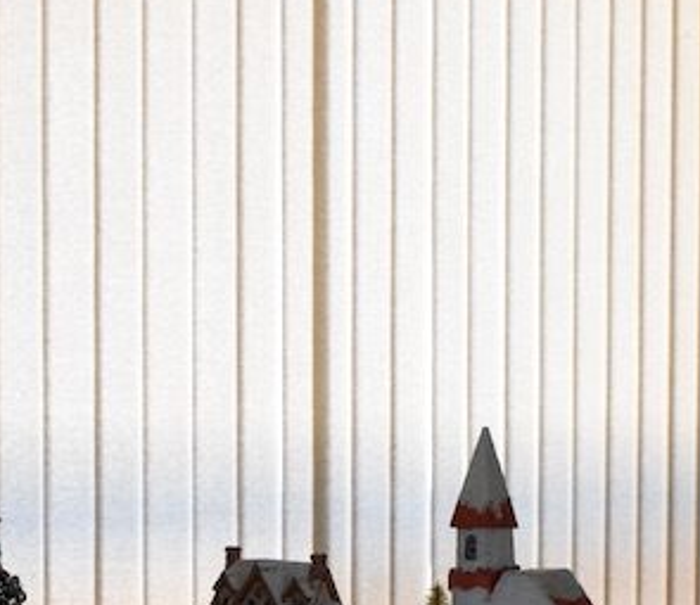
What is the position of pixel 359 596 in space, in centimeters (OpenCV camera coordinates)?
(2, 58, 476)

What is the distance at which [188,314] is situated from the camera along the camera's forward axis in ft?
14.6

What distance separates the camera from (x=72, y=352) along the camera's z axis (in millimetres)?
4256

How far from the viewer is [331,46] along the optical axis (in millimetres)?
4767

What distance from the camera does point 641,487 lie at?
17.8 ft

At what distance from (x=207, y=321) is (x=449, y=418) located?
2.32 ft

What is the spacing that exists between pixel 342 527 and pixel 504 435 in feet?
1.70

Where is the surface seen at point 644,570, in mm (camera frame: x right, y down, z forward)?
(652, 596, 5414)

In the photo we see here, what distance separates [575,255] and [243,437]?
1.09 metres

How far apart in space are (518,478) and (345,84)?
94cm

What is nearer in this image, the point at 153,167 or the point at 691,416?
the point at 153,167

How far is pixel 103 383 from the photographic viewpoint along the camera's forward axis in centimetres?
430

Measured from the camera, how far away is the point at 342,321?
15.7 ft

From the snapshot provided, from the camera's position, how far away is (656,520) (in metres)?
5.45

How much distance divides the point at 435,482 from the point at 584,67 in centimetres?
103

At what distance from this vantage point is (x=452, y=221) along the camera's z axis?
5.03 meters

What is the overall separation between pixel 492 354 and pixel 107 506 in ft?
3.65

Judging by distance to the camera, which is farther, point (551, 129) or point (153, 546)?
point (551, 129)

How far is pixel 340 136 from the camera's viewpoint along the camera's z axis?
4.79 metres

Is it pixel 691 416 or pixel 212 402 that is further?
pixel 691 416

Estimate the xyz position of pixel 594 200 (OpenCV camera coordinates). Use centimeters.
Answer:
(54, -23, 535)
